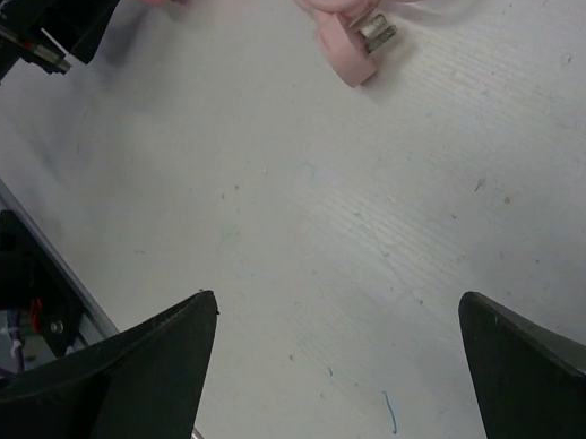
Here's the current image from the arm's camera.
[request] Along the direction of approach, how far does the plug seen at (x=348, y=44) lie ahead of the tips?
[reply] 14.7 centimeters
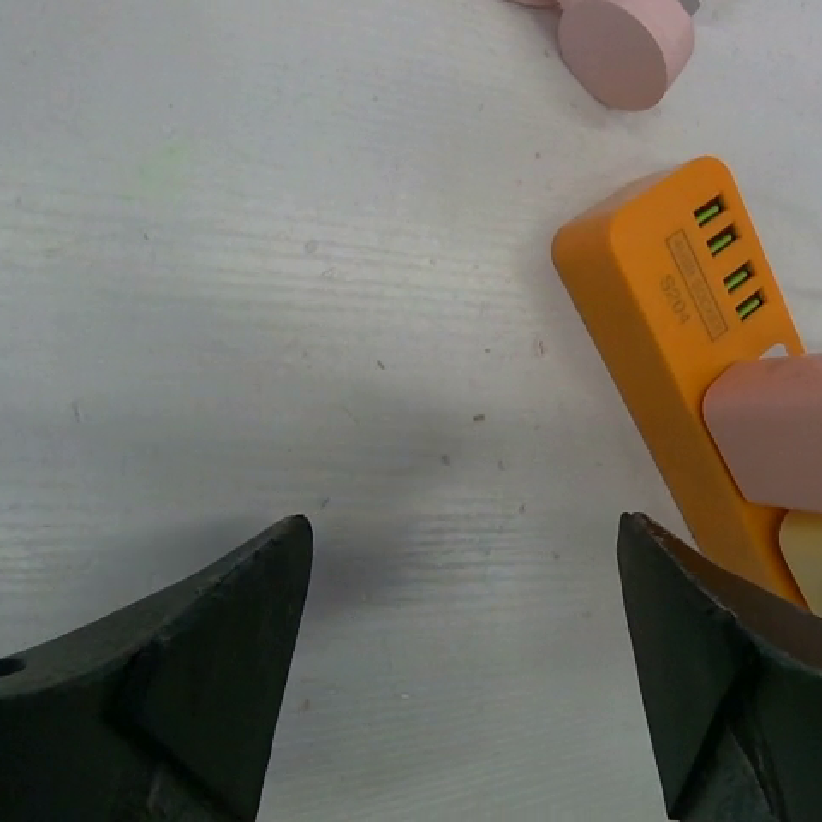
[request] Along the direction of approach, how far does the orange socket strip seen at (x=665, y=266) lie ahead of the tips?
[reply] 7.3 centimeters
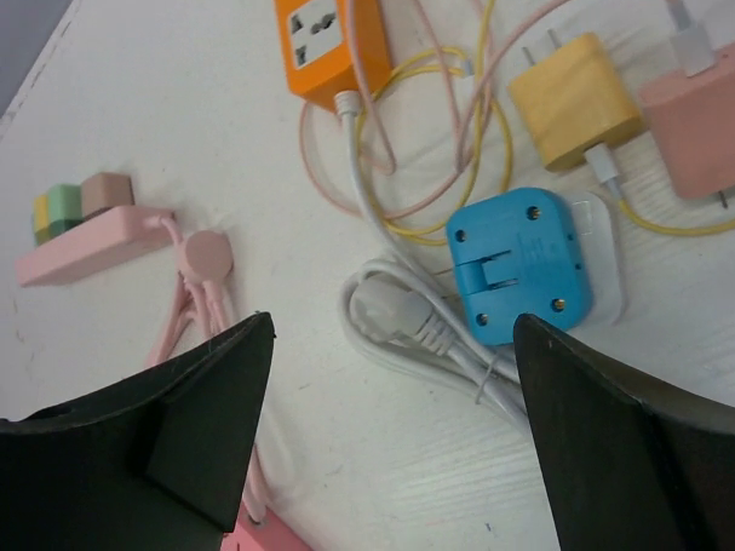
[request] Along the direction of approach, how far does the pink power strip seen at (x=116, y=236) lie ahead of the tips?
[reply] 16.0 centimeters
